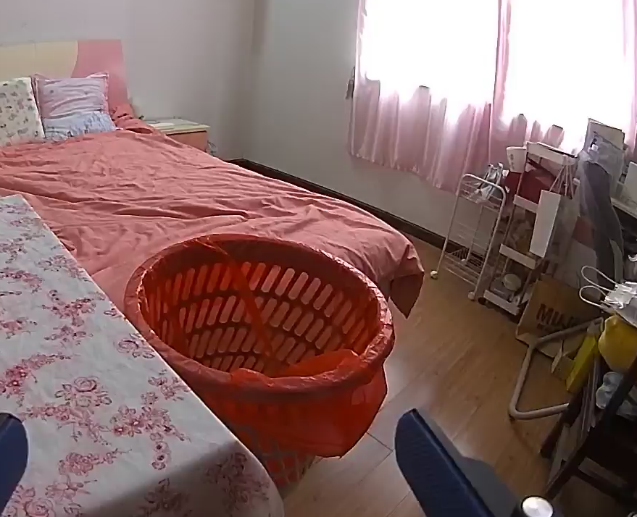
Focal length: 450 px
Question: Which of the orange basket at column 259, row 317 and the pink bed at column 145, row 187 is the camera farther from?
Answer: the pink bed

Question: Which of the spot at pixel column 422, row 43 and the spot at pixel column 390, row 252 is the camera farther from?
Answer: the spot at pixel column 422, row 43

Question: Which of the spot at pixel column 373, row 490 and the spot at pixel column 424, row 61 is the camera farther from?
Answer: the spot at pixel column 424, row 61

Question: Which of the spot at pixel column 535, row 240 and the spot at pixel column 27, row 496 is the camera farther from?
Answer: the spot at pixel column 535, row 240

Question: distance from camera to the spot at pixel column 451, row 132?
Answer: 2.35 m

